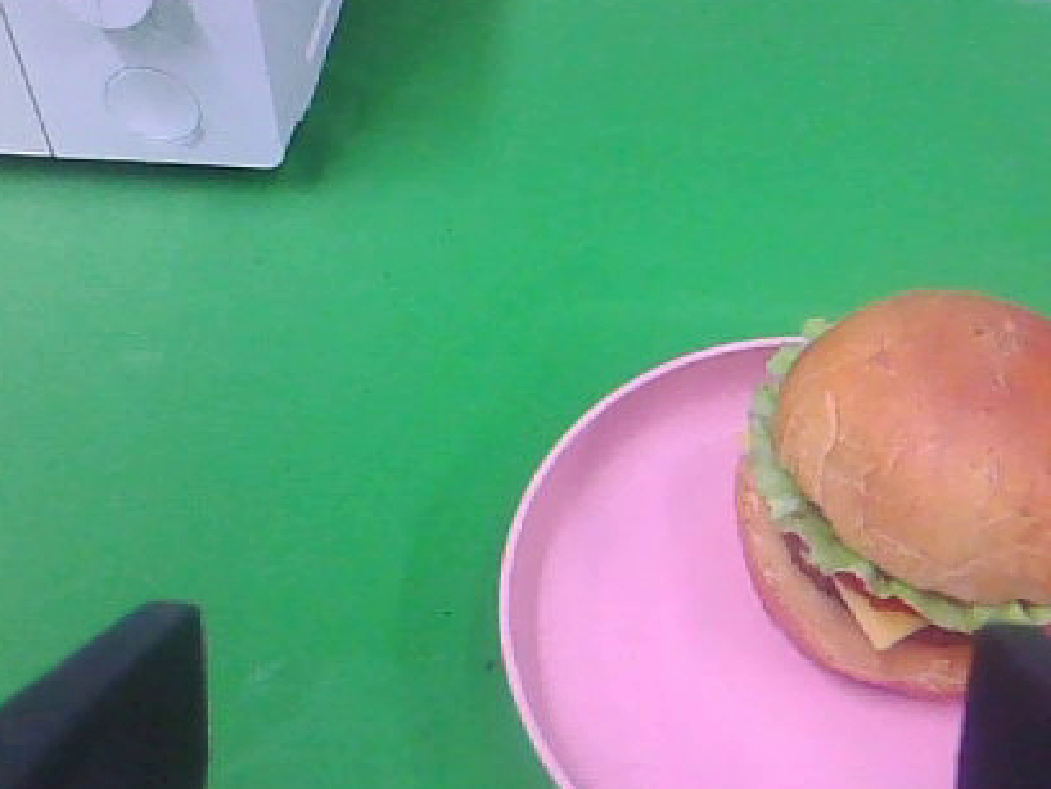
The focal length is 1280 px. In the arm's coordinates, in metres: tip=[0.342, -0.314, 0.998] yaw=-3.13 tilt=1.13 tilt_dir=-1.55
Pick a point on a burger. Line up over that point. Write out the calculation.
Burger: pixel (959, 476)
Spot straight below the gripper: below the image
Error right in the image ~ 0.093 m
Error up in the image ~ 0.145 m
Image right, in the arm's axes = (cos(yaw), sin(yaw)) = (cos(-3.13), sin(-3.13)) = (-1.000, -0.012)
Image up, in the arm's axes = (-sin(yaw), cos(yaw)) = (0.012, -1.000)
Move = error right * image right + error up * image up = 0.093 * (-1.000, -0.012) + 0.145 * (0.012, -1.000) = (-0.091, -0.146) m
Goal = tip + move = (0.342, -0.314) + (-0.091, -0.146) = (0.251, -0.460) m
Length of the move = sqrt((-0.091)**2 + (-0.146)**2) = 0.172 m
Already lined up (within 0.02 m)? 0.172 >= 0.02, so no
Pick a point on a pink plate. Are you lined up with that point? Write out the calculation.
Pink plate: pixel (651, 697)
Spot straight below the gripper: below the image
Error right in the image ~ 0.017 m
Error up in the image ~ 0.130 m
Image right, in the arm's axes = (cos(yaw), sin(yaw)) = (cos(-3.13), sin(-3.13)) = (-1.000, -0.012)
Image up, in the arm's axes = (-sin(yaw), cos(yaw)) = (0.012, -1.000)
Move = error right * image right + error up * image up = 0.017 * (-1.000, -0.012) + 0.130 * (0.012, -1.000) = (-0.015, -0.130) m
Goal = tip + move = (0.342, -0.314) + (-0.015, -0.130) = (0.327, -0.444) m
Length of the move = sqrt((-0.015)**2 + (-0.130)**2) = 0.131 m
Lined up (within 0.02 m)? 0.131 >= 0.02, so no
